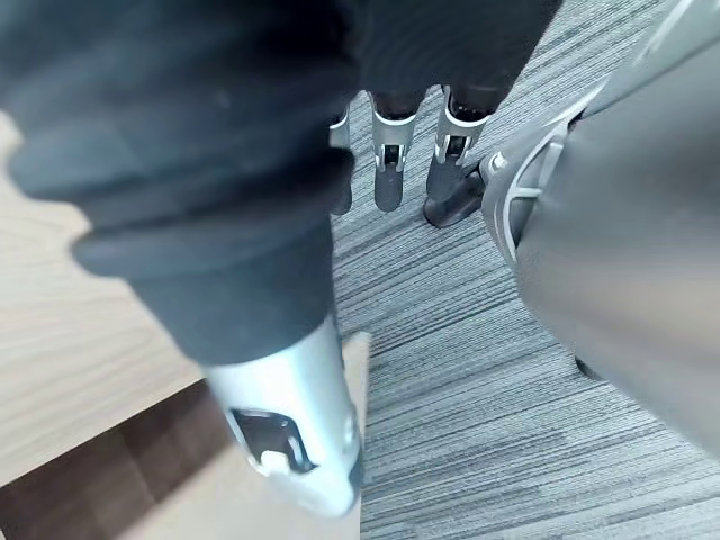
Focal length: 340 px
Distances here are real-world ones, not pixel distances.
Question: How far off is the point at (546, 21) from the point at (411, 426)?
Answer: 0.646 m

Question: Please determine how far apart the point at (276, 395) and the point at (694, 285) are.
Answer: 0.091 m

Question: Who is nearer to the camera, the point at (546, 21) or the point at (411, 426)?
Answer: The point at (546, 21)

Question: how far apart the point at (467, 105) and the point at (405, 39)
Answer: 0.050 m

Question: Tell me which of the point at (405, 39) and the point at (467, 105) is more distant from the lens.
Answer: The point at (467, 105)

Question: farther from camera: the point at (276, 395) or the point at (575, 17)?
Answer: The point at (575, 17)

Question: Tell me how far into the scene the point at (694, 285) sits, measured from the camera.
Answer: 0.072 m

